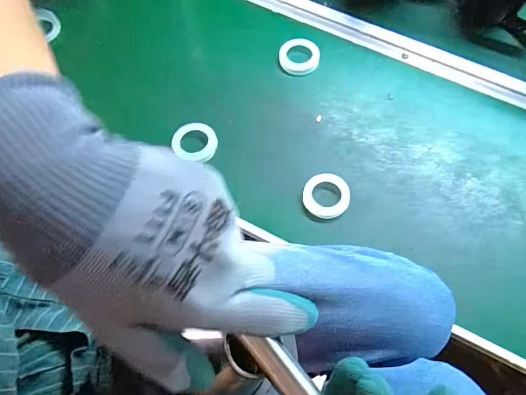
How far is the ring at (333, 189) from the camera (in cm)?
51.7
